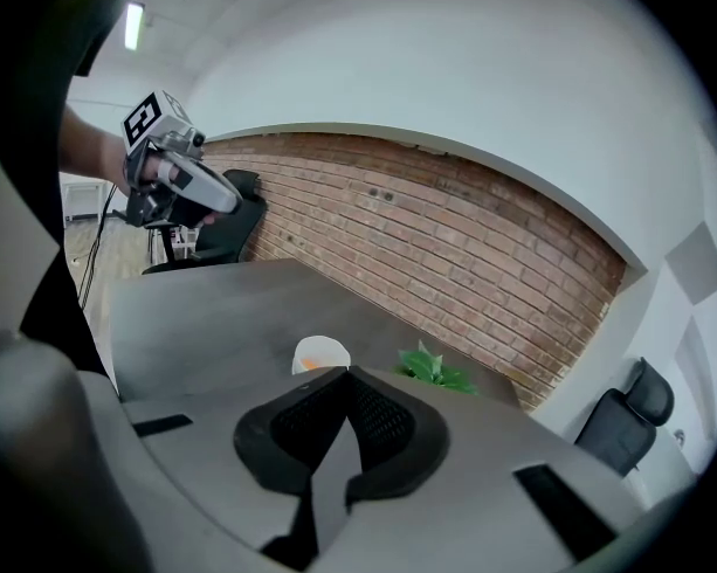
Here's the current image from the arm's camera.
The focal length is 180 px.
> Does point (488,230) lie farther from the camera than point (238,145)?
no
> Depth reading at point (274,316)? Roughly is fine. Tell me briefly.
Around 47 cm.
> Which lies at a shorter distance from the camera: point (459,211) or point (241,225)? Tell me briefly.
Point (459,211).
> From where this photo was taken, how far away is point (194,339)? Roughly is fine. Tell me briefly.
Depth: 29 cm.
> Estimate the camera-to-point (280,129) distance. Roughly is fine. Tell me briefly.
Somewhere near 73 cm.
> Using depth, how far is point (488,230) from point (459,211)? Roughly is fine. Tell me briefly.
I'd say 13 cm.
